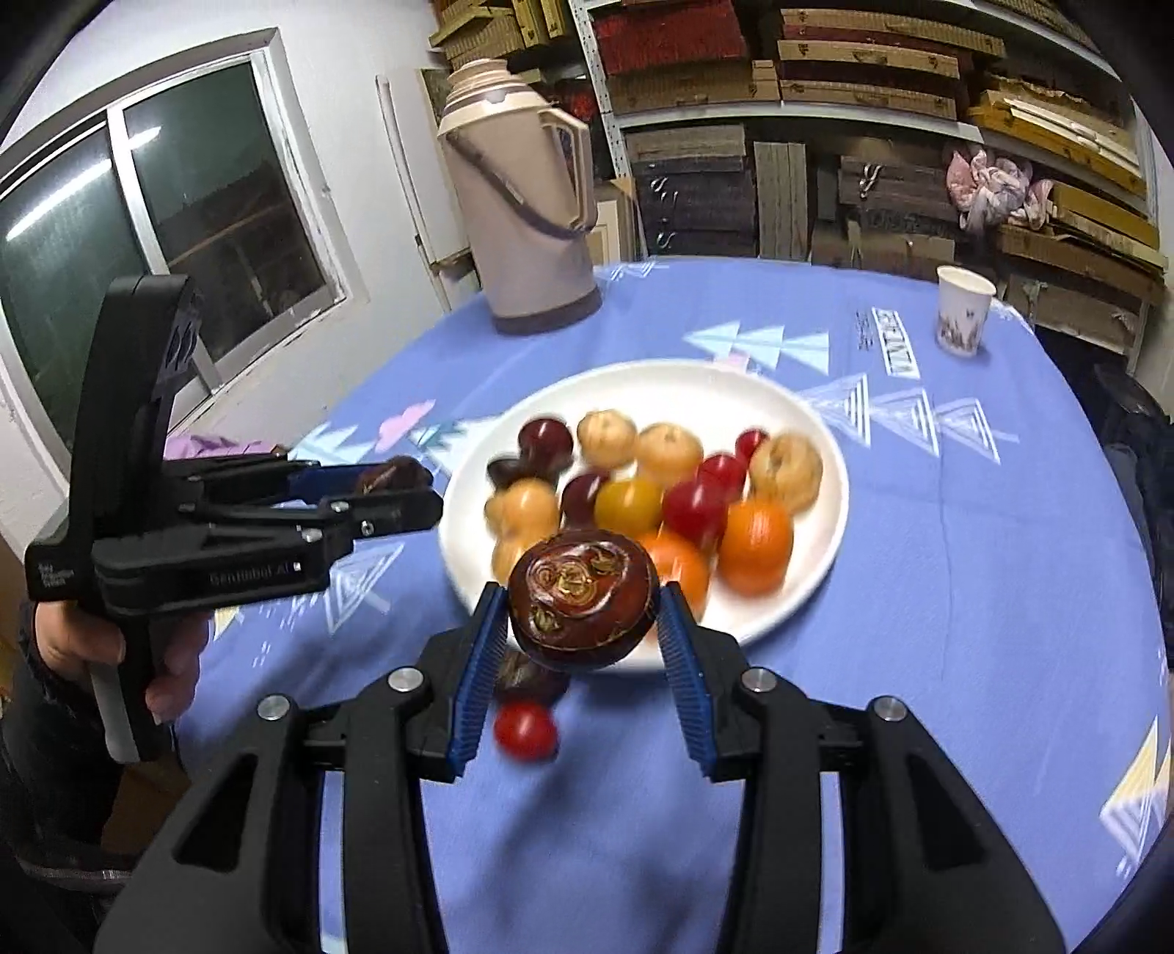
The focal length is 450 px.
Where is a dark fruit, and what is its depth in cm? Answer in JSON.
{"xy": [585, 591], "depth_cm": 11.2}
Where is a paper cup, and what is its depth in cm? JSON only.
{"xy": [955, 339], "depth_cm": 33.8}
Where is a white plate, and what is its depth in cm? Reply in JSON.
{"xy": [706, 398], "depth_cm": 34.2}
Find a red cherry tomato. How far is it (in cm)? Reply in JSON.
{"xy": [523, 726], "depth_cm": 18.1}
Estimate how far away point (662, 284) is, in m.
0.59
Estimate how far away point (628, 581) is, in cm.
11.4
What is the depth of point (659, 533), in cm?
22.2
